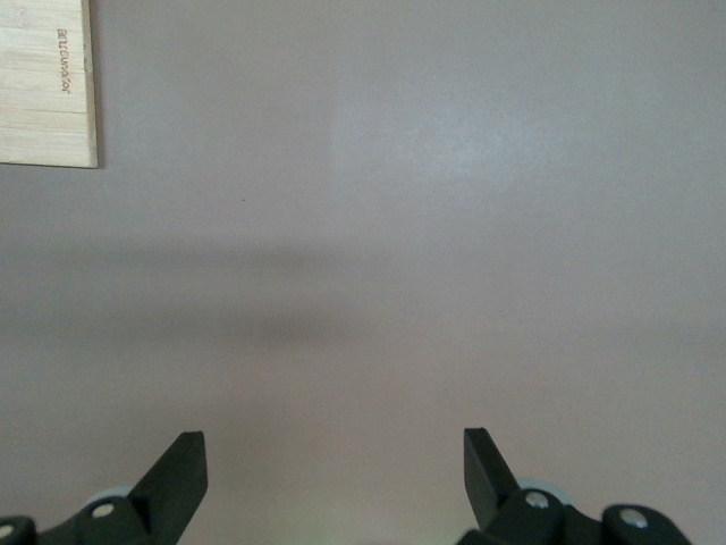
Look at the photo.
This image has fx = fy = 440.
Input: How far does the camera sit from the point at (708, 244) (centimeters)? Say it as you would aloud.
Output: fifty-five centimetres
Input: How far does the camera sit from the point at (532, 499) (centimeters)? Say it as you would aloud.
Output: ten centimetres
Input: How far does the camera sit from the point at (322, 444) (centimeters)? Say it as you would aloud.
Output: sixty-two centimetres
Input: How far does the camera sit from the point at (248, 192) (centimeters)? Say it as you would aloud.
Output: fifty-five centimetres
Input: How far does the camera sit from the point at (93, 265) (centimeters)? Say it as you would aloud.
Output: fifty-seven centimetres
